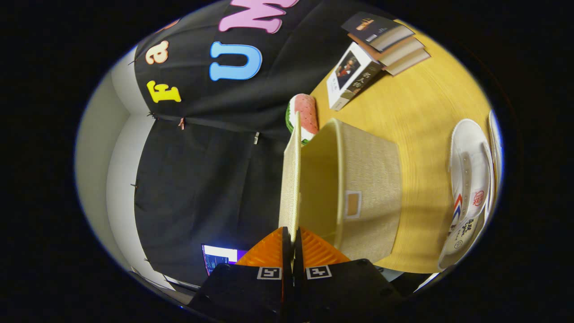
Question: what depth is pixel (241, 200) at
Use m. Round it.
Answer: 1.05

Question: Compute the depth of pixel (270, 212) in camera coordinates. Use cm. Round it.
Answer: 109

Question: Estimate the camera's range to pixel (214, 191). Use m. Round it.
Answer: 1.01

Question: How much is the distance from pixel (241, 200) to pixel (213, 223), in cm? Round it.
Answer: 32

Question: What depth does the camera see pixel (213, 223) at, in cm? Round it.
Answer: 94

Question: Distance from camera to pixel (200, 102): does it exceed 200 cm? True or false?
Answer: false

